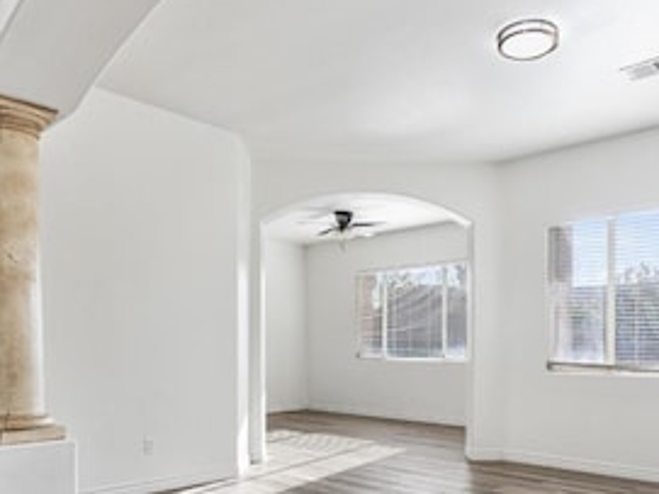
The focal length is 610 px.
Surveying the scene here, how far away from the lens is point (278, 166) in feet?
20.2

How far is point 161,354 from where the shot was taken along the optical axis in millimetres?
4608

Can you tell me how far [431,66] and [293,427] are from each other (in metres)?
5.45

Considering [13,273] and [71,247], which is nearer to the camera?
[13,273]

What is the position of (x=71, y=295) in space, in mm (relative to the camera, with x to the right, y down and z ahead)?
(-1687, 370, 4258)

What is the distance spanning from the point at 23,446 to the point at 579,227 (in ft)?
15.2

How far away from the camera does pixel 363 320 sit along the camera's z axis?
9473 millimetres

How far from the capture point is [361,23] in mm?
3532

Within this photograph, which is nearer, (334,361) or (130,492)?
(130,492)

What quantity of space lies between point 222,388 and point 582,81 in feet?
11.3

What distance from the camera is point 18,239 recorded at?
3.64 meters

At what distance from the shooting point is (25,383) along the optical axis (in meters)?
3.52

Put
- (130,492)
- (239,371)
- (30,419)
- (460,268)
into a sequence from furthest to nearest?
(460,268) > (239,371) > (130,492) > (30,419)

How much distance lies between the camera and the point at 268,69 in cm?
415

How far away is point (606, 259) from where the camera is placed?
5225 millimetres

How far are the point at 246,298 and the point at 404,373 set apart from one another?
12.5 feet

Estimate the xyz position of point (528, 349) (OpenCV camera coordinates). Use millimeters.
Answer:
(1903, 990, 5568)

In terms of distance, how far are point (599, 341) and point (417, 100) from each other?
2.62 m

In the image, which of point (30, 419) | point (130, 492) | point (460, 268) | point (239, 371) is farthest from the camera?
point (460, 268)

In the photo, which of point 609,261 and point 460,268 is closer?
point 609,261

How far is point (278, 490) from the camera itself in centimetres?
447

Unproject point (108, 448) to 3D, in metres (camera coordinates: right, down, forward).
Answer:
(-1.53, 1.44, 4.28)

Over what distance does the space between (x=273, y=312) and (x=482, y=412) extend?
4796 millimetres
